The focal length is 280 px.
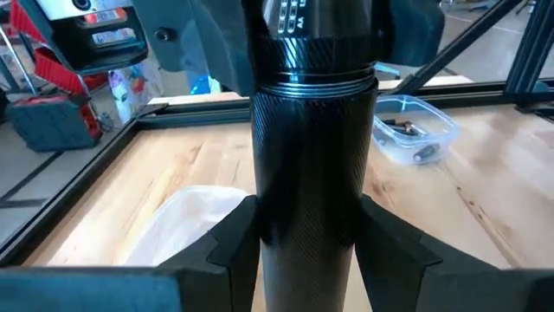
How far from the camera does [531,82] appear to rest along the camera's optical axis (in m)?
0.491

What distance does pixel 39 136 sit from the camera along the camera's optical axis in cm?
214.8

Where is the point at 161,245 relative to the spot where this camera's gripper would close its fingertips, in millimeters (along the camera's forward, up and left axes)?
(182, -73, 133)

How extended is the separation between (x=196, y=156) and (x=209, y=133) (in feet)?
0.258

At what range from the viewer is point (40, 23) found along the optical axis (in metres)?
0.108

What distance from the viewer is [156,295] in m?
0.036

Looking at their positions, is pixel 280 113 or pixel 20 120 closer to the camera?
pixel 280 113

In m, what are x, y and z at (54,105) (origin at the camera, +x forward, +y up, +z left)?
(2.015, 0.382, 1.630)

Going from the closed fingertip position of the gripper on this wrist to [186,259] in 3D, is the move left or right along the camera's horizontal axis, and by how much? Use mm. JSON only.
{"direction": "left", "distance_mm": 30}

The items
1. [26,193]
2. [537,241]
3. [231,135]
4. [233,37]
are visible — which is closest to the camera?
[233,37]

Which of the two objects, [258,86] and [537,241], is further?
[537,241]

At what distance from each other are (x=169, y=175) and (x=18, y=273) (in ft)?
1.316

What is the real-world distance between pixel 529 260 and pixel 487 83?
1.395 ft

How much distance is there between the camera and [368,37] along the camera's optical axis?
6.9 centimetres

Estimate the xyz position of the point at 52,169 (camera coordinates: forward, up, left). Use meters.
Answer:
(1.970, -0.082, 1.612)

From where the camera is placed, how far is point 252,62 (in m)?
0.070

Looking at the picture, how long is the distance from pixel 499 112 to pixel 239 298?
0.596m

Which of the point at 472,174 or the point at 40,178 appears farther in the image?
the point at 40,178

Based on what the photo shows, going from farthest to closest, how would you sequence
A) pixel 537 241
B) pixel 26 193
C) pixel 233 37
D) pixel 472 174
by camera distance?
pixel 26 193
pixel 472 174
pixel 537 241
pixel 233 37

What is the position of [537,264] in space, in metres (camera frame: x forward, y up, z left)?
(0.249, -0.096, -0.232)

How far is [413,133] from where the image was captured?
43.1 centimetres

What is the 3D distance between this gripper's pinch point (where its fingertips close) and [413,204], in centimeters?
26.0

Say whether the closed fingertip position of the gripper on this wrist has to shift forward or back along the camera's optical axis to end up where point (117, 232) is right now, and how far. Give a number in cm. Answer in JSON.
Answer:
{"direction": "forward", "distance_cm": 21.3}

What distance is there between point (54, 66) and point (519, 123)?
2766mm

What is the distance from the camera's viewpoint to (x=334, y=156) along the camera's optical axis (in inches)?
3.02

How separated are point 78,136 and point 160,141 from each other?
209.2 cm

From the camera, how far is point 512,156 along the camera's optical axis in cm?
38.3
